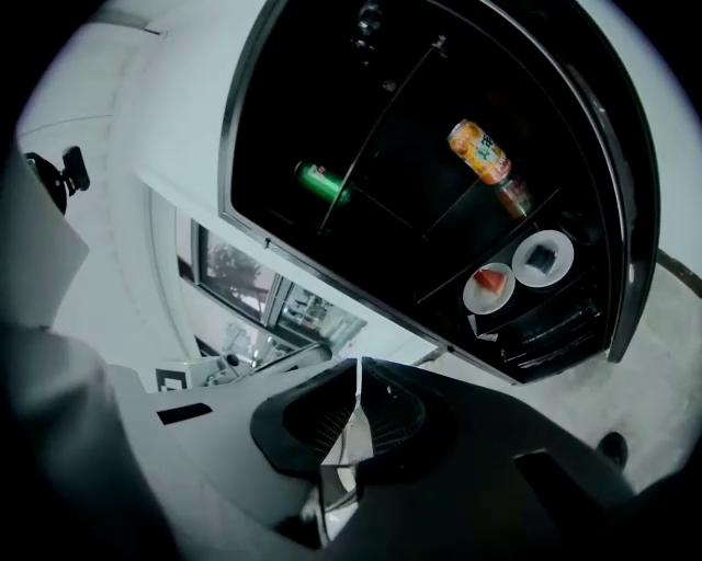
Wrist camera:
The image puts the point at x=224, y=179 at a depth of 0.172 meters.
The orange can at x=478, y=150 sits 0.184 meters from the camera.
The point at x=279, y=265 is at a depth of 0.659 meters.
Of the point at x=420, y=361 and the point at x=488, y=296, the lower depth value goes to the point at x=488, y=296.
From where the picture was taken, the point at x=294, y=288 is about 1.110 meters away.
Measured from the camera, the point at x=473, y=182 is 0.291 meters away.
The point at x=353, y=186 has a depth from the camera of 0.287 meters.
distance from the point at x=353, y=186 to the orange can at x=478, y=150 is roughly 0.222 meters
